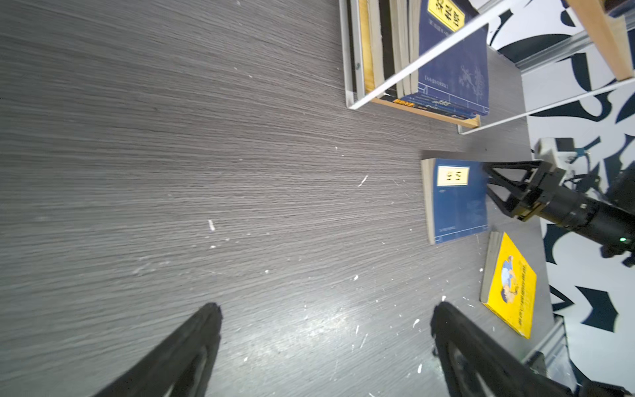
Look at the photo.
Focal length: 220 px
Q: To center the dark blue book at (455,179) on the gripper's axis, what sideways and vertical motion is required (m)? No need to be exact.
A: Right by 0.23 m, then down by 0.07 m
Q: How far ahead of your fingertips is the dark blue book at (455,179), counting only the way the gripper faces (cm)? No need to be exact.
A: 29 cm
